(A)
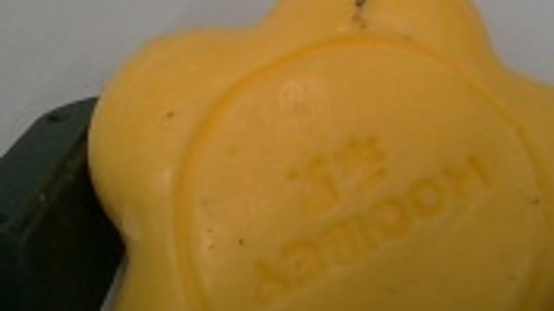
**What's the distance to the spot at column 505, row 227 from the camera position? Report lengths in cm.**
Maybe 6.8 centimeters.

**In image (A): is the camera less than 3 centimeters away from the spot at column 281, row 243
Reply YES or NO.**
NO

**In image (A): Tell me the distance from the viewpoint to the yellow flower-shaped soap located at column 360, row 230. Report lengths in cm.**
Maybe 6.7 centimeters.

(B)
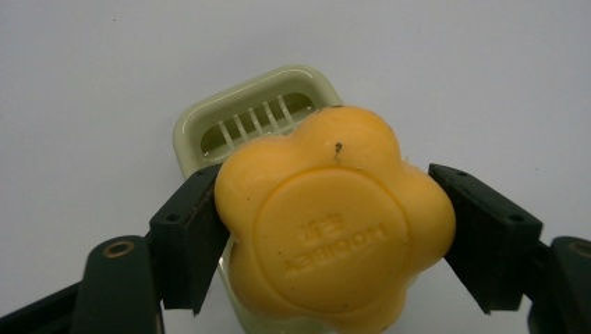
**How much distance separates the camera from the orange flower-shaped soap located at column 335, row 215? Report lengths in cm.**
Somewhere near 6.8 centimeters.

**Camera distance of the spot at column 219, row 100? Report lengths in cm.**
That's 15.5 centimeters.

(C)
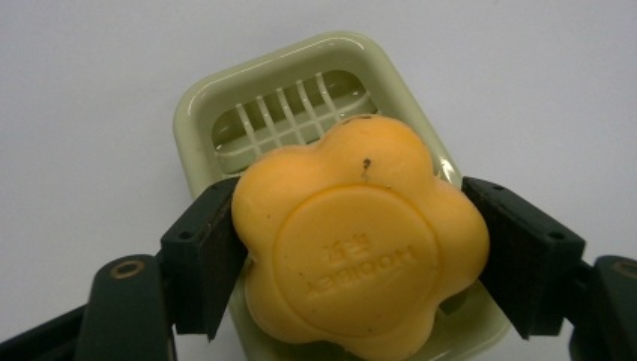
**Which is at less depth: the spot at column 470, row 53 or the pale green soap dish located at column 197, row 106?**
Going with the pale green soap dish located at column 197, row 106.

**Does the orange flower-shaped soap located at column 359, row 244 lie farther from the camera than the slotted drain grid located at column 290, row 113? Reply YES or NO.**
NO

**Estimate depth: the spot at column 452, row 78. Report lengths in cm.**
I'd estimate 15.7 centimeters.

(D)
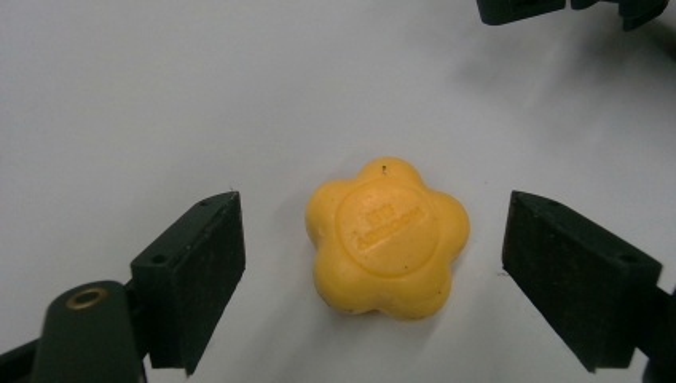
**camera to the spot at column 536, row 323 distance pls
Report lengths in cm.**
About 14.4 centimeters from the camera.

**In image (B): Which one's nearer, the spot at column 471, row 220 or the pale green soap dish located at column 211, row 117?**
The spot at column 471, row 220 is closer.

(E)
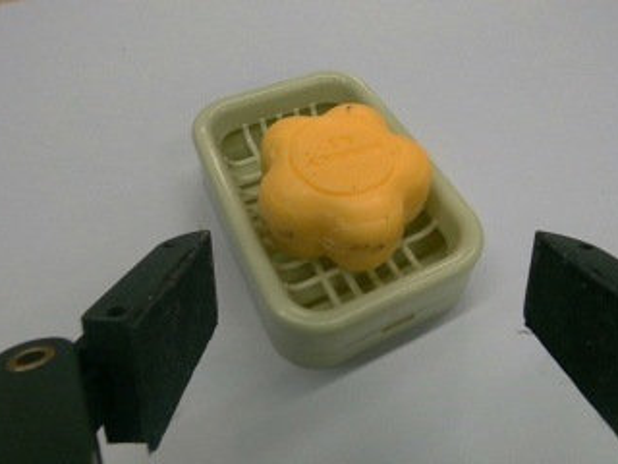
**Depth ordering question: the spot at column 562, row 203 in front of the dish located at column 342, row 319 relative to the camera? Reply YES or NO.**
NO

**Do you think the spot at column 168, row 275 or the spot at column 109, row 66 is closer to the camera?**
The spot at column 168, row 275 is closer.

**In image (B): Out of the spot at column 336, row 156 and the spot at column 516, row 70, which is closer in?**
The spot at column 336, row 156 sits closer.

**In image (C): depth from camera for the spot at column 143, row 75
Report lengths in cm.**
Depth: 16.1 centimeters.

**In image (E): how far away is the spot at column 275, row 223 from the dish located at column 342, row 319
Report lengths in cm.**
Around 3.9 centimeters.

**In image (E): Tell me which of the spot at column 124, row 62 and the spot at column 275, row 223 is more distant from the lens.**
the spot at column 124, row 62

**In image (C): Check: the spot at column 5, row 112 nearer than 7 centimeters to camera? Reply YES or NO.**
NO

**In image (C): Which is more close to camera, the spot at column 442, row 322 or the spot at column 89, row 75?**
The spot at column 442, row 322 sits closer.

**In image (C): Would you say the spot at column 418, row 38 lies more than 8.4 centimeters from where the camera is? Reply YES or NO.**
YES

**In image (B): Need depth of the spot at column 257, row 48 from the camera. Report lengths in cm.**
Roughly 20.2 centimeters from the viewpoint.

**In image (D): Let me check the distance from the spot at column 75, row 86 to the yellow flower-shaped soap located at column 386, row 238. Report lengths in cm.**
~20.8 centimeters

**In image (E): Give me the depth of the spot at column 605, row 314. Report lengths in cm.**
7.1 centimeters or so.

